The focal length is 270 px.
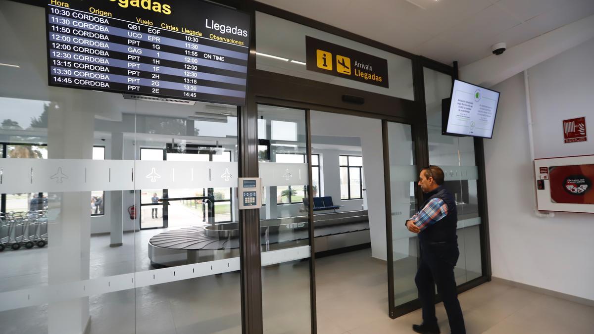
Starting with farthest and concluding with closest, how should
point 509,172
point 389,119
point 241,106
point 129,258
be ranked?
point 509,172
point 389,119
point 241,106
point 129,258

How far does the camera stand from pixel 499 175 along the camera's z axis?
4438mm

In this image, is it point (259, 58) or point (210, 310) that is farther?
point (259, 58)

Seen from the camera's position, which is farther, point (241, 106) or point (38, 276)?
point (241, 106)

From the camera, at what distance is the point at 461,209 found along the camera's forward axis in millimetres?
4270

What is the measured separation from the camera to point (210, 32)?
81.1 inches

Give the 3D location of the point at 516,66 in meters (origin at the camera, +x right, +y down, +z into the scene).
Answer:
(3.10, -1.43, 3.84)

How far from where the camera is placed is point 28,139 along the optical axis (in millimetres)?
1720

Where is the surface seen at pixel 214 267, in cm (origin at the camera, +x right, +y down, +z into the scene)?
(-68, 83, 224)

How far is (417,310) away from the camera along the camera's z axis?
138 inches

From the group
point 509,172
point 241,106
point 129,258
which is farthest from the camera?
point 509,172

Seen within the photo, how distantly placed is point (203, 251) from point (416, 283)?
2306 millimetres

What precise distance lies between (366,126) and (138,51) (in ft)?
15.3

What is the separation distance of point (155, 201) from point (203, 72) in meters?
1.04

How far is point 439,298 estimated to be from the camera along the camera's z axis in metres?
3.74

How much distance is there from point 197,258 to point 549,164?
4657 mm

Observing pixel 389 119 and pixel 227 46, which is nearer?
pixel 227 46

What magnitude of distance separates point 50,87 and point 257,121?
1474 millimetres

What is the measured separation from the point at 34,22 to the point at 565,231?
6095mm

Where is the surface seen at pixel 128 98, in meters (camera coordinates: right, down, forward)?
(-1.24, -0.51, 2.00)

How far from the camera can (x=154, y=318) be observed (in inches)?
78.7

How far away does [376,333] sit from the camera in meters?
2.96

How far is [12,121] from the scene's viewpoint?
1.70 metres
